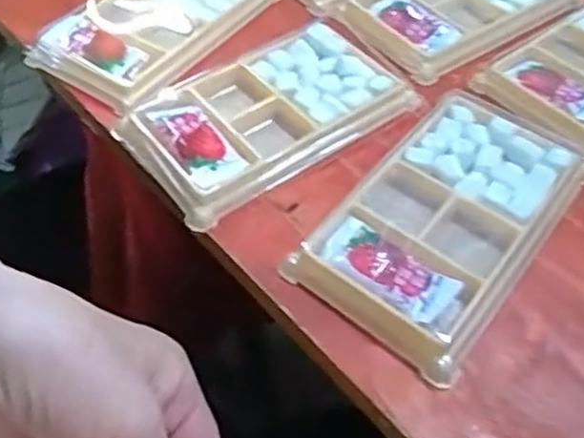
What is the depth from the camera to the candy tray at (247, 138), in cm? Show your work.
Edges: (153, 179), (365, 53)
Actual size across the line of sight ≈ 12.5 cm
Apparent size = √((365 - 153)² + (179 - 53)²) = 247 px
Focal length ≈ 700 px
Depth = focal length × actual size / apparent size = 700 × 12.5 / 247 = 35.4 cm
